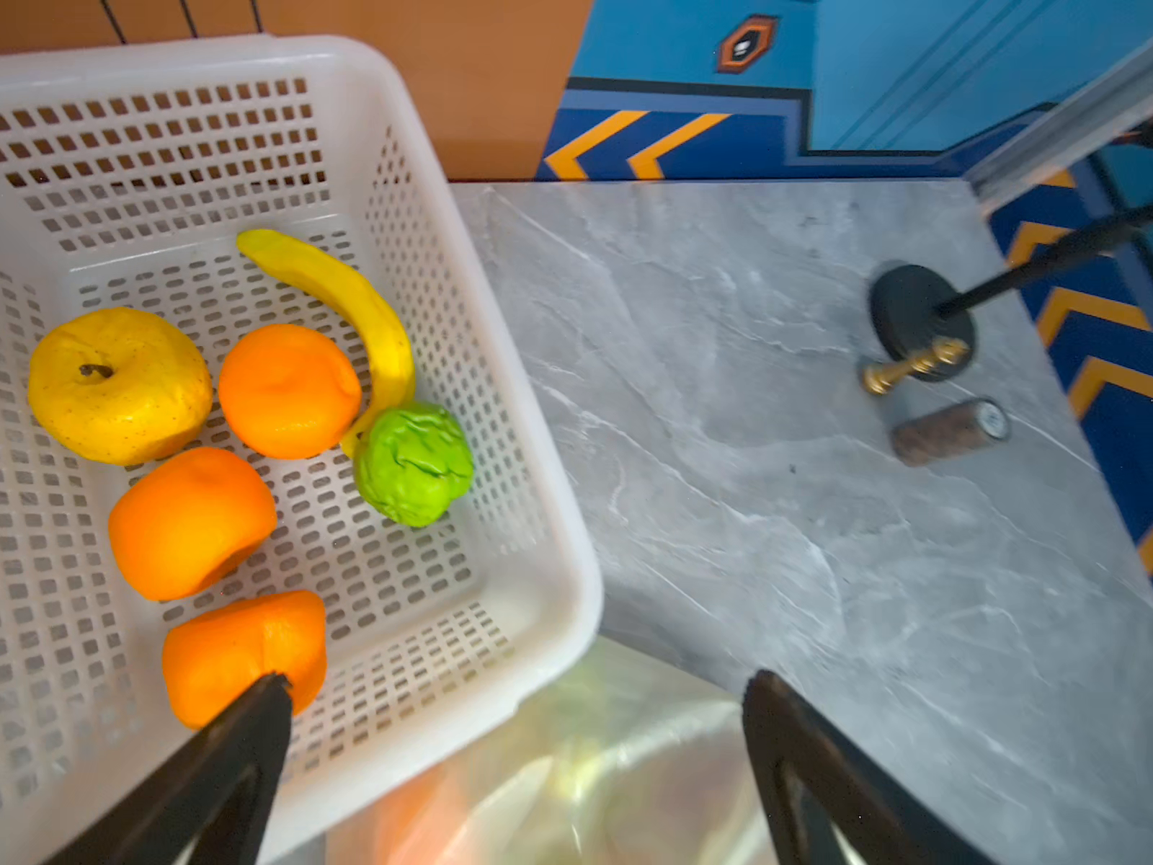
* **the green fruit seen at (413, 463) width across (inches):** 2.6
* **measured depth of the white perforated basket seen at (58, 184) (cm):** 27.2
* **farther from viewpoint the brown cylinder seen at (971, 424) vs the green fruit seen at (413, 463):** brown cylinder
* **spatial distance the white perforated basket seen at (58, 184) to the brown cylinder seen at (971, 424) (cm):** 64.2
